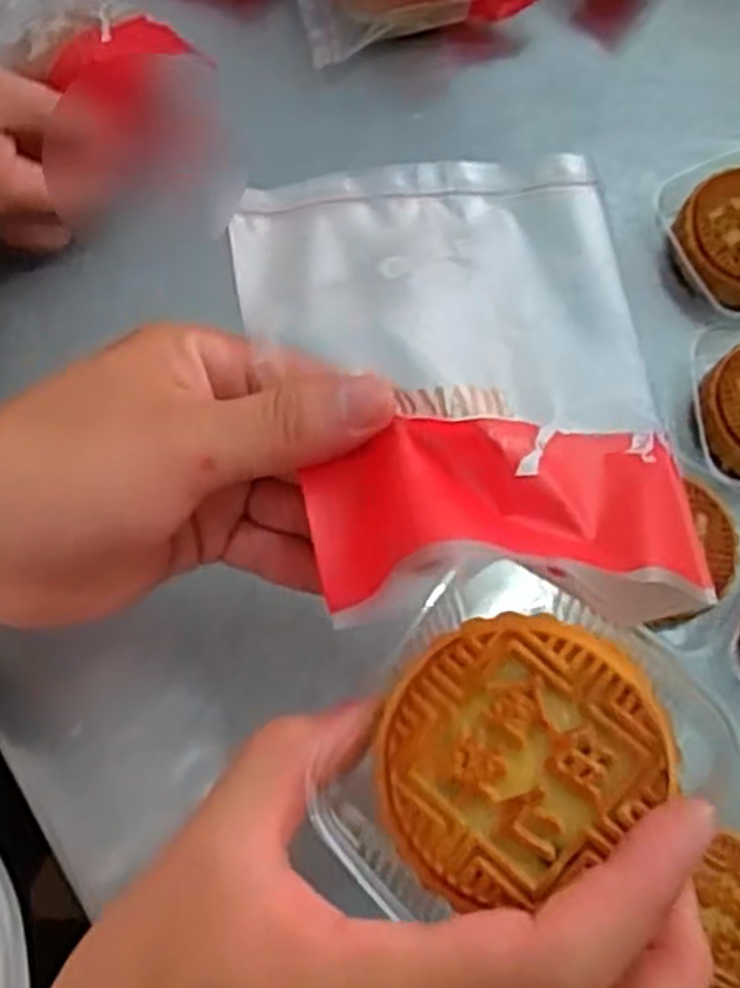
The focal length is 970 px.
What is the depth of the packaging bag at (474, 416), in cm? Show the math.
Edge pixels: (489, 162), (624, 624)
Real size: about 12.8 cm
Size in the image = sqrt((624 - 489)^2 + (624 - 162)^2) = 481 px
Distance from the camera = focal length * real size / size in the image = 970 * 12.8 / 481 = 25.8 cm
